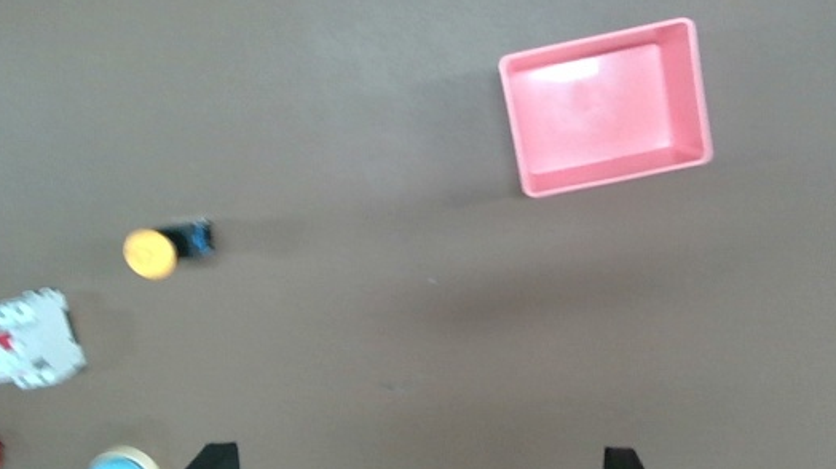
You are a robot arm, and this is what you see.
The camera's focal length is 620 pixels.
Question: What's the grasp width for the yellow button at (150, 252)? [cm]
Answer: Around 4.4 centimeters across.

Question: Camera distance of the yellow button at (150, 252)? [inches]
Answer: Around 19.3 inches.

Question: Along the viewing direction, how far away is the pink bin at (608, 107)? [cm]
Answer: 52.9 centimeters or so.

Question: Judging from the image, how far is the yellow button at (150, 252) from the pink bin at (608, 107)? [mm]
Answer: About 395 millimeters, straight-line.

